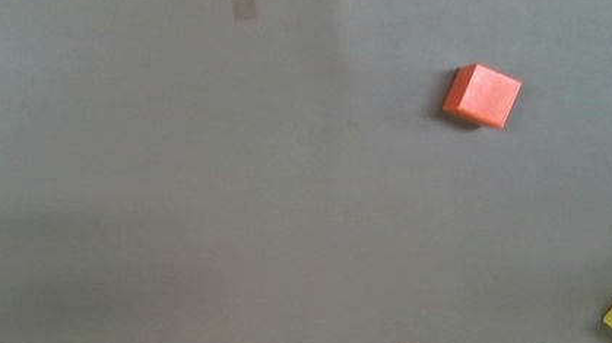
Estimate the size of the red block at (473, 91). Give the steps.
Real span ≈ 6.1 cm
Edge pixels: (452, 83), (510, 107)
Span in pixels = √((510 - 452)² + (107 - 83)²) = 63 px
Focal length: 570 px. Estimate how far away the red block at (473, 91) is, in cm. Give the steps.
Distance from the camera = focal length · real span / span in pixels = 570 · 6.1 / 63 = 55.2 cm
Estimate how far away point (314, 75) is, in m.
0.596
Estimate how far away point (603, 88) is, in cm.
59.9
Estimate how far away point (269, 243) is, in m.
0.609
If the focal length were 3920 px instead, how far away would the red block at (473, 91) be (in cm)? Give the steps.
Distance from the camera = focal length · real span / span in pixels = 3920 · 6.1 / 63 = 379.6 cm
